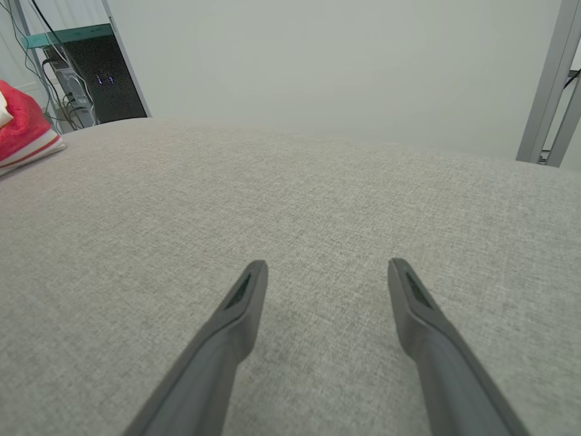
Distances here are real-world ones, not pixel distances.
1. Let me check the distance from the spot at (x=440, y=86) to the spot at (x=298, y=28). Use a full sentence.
The distance of the spot at (x=440, y=86) from the spot at (x=298, y=28) is about 28.0 cm.
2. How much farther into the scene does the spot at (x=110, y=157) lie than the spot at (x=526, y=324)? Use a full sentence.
The distance from the camera to the spot at (x=110, y=157) exceeds that to the spot at (x=526, y=324) by 22.0 cm.
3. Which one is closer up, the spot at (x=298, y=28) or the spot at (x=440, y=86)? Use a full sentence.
Of the spot at (x=298, y=28) and the spot at (x=440, y=86), nearest the camera position is the spot at (x=440, y=86).
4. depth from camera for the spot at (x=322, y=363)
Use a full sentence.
The distance between the lens and the spot at (x=322, y=363) is 9.2 cm.
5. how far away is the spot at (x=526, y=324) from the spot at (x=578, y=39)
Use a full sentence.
The 3D distance between the spot at (x=578, y=39) and the spot at (x=526, y=324) comes to 48.0 cm.
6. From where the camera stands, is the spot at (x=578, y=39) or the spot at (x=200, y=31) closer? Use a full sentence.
The nearer to the camera, of the spot at (x=578, y=39) and the spot at (x=200, y=31), is the spot at (x=578, y=39).
